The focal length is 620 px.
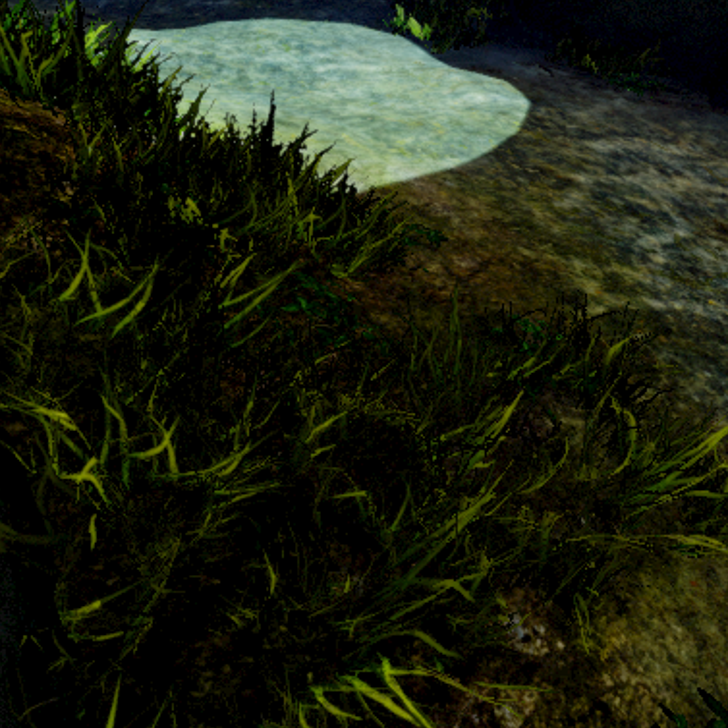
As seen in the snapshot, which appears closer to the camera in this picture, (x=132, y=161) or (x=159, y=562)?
(x=159, y=562)

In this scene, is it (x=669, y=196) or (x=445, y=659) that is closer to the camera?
(x=445, y=659)

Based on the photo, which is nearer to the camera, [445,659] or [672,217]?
[445,659]

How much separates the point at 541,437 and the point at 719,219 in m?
3.00

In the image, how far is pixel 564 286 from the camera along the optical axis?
2.99 metres

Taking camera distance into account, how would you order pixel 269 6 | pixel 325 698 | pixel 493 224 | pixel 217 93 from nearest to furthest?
pixel 325 698
pixel 493 224
pixel 217 93
pixel 269 6

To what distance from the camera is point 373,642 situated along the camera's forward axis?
1.31 meters

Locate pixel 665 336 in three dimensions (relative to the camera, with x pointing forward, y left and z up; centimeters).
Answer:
(284, -140, 13)

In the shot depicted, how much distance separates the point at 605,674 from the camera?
5.05 ft

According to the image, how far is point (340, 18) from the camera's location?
7.26 metres

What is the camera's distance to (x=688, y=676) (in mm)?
1594

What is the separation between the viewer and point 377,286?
2569mm

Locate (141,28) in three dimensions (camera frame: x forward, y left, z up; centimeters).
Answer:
(665, 237, 361)

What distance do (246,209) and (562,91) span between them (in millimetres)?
4975

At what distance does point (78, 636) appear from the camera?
3.92 feet

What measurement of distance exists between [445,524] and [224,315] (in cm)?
103

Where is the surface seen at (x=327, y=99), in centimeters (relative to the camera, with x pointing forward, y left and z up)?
(529, 31, 227)

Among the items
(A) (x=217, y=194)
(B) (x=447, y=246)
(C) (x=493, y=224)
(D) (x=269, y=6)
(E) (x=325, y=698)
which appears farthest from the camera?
(D) (x=269, y=6)

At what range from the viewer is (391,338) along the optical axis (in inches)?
83.0

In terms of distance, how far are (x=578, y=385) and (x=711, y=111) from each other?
210 inches

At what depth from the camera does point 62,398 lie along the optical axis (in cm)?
141

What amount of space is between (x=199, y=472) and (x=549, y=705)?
3.22 ft

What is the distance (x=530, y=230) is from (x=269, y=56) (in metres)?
4.11
